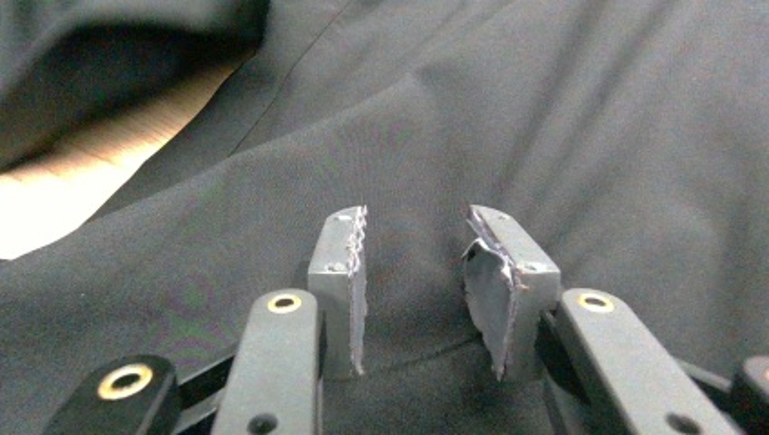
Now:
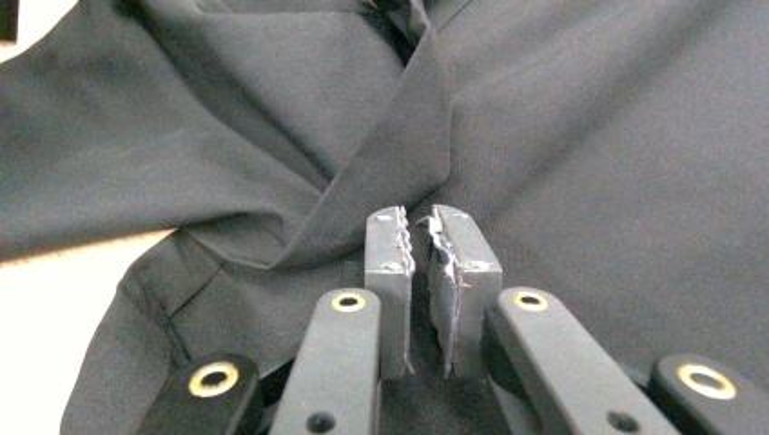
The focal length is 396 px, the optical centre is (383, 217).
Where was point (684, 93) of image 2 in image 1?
[479, 109]
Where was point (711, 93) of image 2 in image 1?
[500, 109]
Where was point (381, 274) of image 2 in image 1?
moved
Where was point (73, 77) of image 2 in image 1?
out of view
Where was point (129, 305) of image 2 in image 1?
out of view
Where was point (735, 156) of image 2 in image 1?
[516, 165]
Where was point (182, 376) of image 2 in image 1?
on the gripper
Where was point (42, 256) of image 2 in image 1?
out of view
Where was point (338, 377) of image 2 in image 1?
on the gripper
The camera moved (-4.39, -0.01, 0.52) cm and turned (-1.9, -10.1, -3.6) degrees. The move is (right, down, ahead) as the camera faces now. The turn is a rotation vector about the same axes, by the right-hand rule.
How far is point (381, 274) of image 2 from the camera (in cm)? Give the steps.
Same point in image 1: it moved, so can't triangulate
Depth ≈ 7.8 cm
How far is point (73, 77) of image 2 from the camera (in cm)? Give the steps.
Same point in image 1: out of view, so can't triangulate
Depth ≈ 19.8 cm
